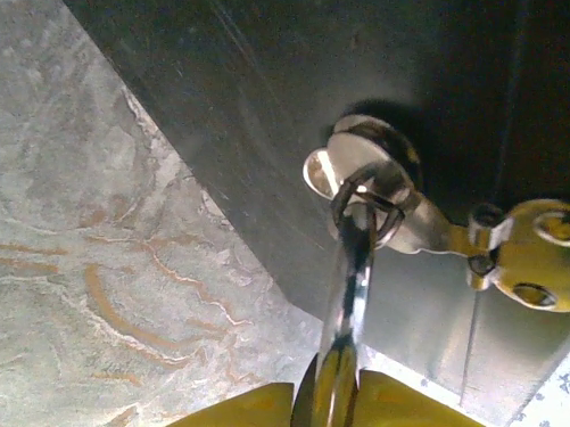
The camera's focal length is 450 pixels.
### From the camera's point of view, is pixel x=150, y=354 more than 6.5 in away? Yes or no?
no

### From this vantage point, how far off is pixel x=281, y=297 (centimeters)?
approximately 16.7 cm

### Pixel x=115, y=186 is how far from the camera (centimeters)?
approximately 9.4 cm

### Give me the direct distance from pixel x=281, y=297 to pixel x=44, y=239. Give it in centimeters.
approximately 9.6 cm

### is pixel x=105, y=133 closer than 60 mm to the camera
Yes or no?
no

